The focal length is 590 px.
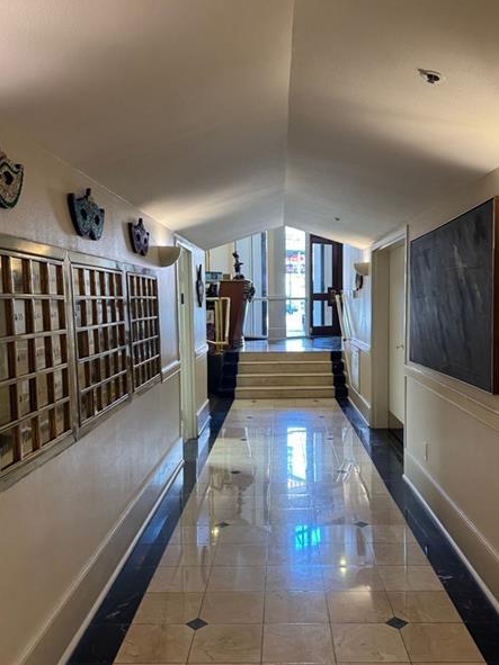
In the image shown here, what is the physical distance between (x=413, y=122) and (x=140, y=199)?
76.7 inches

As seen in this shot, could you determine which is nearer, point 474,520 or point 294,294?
point 474,520

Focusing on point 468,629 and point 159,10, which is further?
point 468,629

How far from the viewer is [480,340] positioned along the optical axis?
298cm

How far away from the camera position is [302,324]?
13797mm

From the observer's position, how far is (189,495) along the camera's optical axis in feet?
15.0

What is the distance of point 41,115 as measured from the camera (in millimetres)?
2163

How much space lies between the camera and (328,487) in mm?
4636

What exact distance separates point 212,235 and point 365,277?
1984 millimetres

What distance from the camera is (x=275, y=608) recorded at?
2.79 m

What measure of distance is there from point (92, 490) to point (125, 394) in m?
0.78

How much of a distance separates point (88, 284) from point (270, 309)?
1027 cm

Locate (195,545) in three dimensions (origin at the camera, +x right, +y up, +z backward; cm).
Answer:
(-33, -132, -359)

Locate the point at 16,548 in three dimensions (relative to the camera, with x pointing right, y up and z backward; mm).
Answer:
(-812, -754, -2040)

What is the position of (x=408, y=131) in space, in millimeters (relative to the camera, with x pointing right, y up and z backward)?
(748, 947, -2774)

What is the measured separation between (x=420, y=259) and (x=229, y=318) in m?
6.04

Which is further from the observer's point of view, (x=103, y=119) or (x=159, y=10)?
(x=103, y=119)

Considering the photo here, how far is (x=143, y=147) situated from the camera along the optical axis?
2.99 meters

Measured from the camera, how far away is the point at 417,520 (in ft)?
12.8

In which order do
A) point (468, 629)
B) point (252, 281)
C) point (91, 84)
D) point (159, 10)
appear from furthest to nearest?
point (252, 281) > point (468, 629) > point (91, 84) > point (159, 10)

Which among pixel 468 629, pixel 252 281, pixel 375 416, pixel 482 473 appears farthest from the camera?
pixel 252 281

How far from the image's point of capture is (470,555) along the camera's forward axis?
3148 mm

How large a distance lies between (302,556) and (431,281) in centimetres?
198
